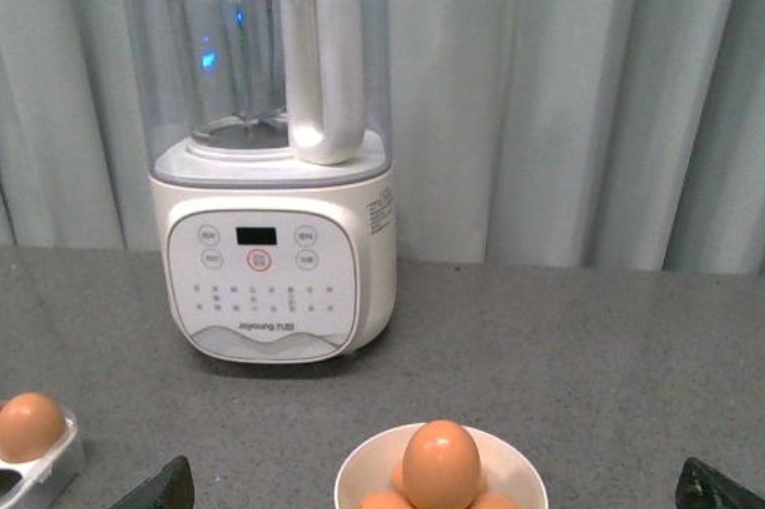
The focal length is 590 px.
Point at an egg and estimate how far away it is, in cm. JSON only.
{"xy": [28, 428], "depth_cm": 37.6}
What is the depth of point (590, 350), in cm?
54.4
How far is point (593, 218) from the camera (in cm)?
71.6
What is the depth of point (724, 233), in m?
0.695
